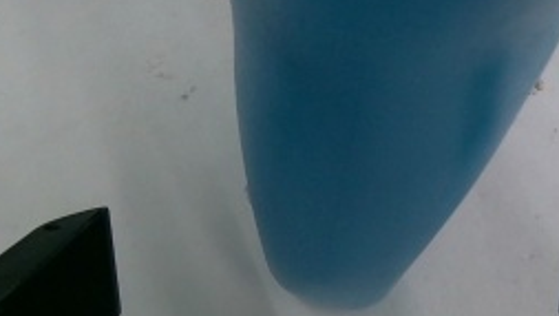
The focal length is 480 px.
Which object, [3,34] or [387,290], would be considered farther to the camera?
[3,34]

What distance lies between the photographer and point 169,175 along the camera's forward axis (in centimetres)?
17.8

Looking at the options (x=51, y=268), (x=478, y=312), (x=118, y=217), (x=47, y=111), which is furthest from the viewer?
(x=47, y=111)

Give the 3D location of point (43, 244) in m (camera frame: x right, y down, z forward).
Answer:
(-0.039, 0.014, 0.080)

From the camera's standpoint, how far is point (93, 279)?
0.286 ft

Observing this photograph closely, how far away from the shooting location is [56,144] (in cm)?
18.7

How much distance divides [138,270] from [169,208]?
0.079 feet

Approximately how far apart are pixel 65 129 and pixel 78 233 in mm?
119

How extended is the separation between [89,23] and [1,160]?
6.8 cm

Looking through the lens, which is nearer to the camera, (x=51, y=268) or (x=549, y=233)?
(x=51, y=268)

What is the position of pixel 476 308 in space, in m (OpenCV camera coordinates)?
(0.064, 0.049, 0.150)

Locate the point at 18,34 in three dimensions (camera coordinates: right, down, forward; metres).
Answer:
(-0.110, -0.052, 0.212)

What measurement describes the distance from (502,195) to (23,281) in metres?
0.15

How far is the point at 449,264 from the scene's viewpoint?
0.16m

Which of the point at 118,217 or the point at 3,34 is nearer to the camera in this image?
the point at 118,217

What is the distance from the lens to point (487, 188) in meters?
0.17

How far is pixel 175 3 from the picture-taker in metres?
0.21

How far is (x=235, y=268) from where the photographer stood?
0.16 metres

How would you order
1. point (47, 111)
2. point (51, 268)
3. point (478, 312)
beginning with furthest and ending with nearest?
point (47, 111)
point (478, 312)
point (51, 268)

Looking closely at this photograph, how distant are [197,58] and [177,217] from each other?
68 mm

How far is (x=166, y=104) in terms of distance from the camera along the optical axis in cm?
19.1

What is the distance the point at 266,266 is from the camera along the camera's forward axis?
0.528ft
